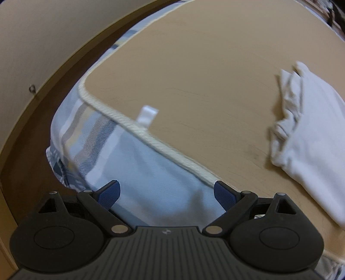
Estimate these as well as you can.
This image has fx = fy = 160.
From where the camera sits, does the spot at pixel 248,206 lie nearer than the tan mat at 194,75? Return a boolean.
true
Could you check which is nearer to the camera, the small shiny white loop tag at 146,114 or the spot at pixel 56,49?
The small shiny white loop tag at 146,114 is closer.
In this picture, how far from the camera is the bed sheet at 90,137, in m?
Roughly 0.234 meters from the viewpoint.
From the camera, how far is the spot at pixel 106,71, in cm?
27.5 centimeters.
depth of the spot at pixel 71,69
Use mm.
Roughly 1106 millimeters from the viewpoint.
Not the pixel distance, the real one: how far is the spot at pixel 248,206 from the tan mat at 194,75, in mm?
Roughly 241 millimeters in a straight line.
